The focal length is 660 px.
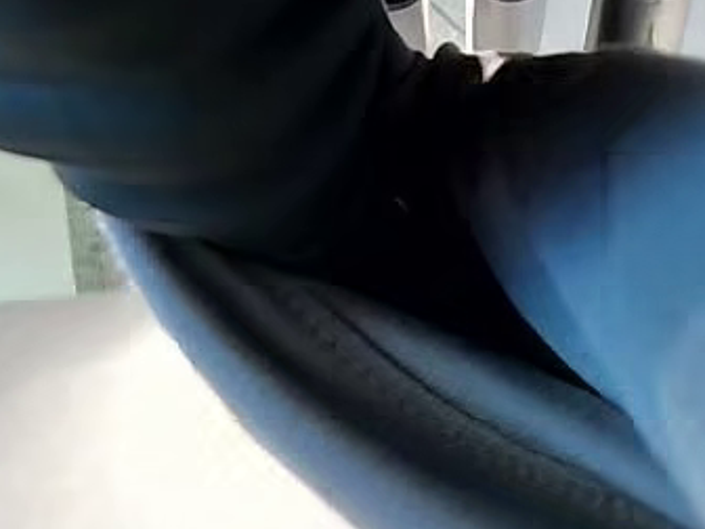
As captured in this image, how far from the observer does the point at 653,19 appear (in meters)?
0.124

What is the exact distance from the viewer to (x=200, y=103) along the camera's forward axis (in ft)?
0.218

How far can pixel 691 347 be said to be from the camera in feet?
0.227

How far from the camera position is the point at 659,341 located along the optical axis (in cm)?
7.2

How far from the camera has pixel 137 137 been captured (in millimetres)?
69

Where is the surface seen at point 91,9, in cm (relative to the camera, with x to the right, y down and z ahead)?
(-2.1, -2.1, 5.8)

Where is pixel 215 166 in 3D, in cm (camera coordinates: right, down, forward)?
(-1.4, -1.0, 7.3)

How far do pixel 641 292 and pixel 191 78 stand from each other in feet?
0.178

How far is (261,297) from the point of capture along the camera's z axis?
0.287 ft

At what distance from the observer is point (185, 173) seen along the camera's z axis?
73 mm

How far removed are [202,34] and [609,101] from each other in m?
0.060

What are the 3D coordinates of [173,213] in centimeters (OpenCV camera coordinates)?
(-2.1, -0.6, 8.0)

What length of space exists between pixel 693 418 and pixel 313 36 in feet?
0.177

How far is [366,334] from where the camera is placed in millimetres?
87

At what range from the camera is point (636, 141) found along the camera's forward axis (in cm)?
8.7
